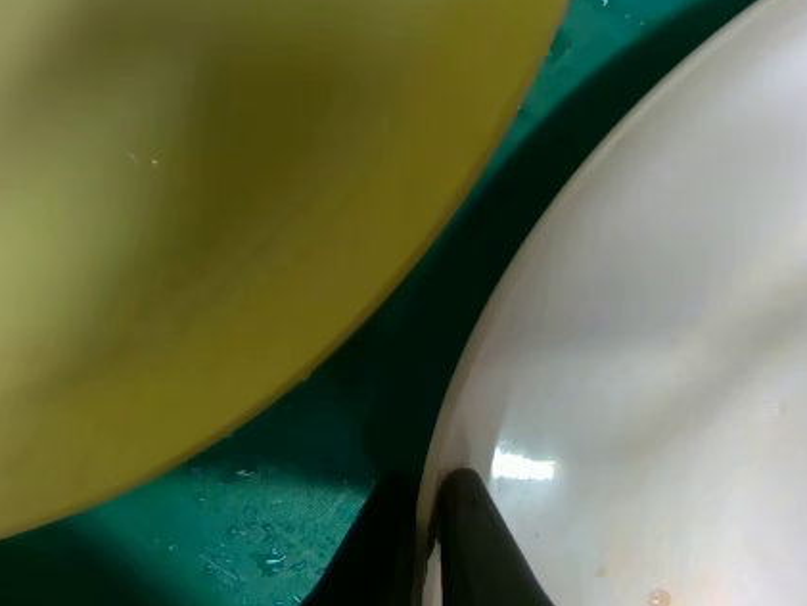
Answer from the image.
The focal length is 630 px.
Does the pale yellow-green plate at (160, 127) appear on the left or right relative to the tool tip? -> left
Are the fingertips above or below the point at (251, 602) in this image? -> above
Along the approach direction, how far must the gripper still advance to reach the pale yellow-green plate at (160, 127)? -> 1.0 centimeters
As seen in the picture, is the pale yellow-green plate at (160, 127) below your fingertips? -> no
